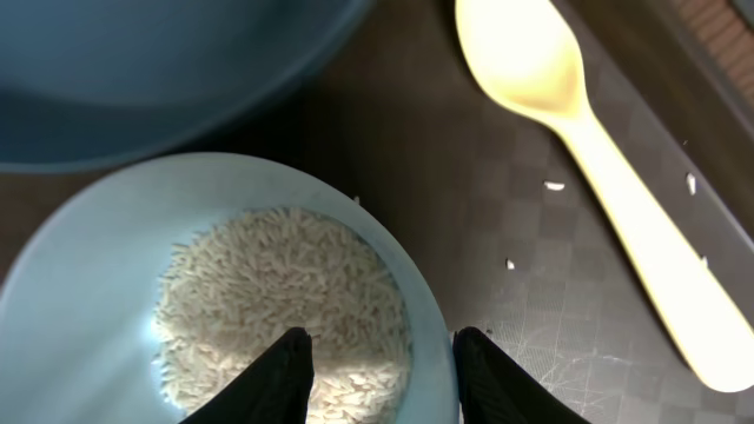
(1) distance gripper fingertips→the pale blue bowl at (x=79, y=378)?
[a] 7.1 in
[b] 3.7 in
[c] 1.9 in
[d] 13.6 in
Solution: [b]
